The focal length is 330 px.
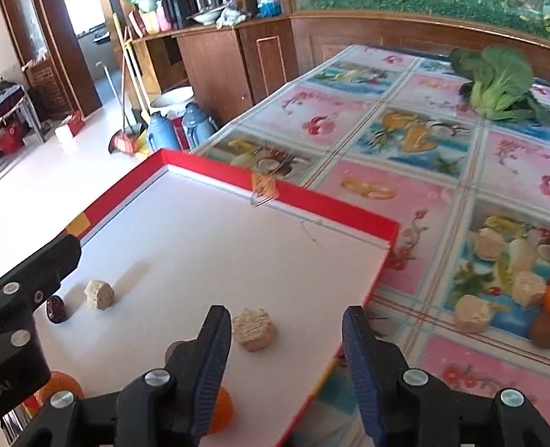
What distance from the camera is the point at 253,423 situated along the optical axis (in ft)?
0.541

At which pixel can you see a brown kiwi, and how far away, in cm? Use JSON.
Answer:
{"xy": [545, 330], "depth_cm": 15.1}

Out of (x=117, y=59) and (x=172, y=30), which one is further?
(x=117, y=59)

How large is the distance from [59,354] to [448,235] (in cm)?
32.4

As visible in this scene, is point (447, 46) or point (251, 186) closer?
point (251, 186)

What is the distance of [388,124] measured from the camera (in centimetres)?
38.1

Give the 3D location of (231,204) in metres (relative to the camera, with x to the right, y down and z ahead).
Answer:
(-0.040, -0.017, 0.301)

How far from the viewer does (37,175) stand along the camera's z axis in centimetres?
227.2

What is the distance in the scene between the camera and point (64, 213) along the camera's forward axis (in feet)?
5.725

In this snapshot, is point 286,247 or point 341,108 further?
point 341,108

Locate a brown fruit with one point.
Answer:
(176, 352)

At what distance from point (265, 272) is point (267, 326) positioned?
57 millimetres

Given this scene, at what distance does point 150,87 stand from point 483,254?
7.096 feet

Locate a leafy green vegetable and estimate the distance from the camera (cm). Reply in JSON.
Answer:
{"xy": [499, 81], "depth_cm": 32.5}

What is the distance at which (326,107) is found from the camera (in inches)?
16.96

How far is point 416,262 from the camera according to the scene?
0.232 m

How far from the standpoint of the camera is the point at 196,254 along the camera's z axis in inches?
10.36

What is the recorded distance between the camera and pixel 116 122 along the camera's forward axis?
262.7 centimetres

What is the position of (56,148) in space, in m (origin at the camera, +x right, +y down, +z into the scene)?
(-2.056, -0.702, 2.589)

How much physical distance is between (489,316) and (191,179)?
29.3 cm
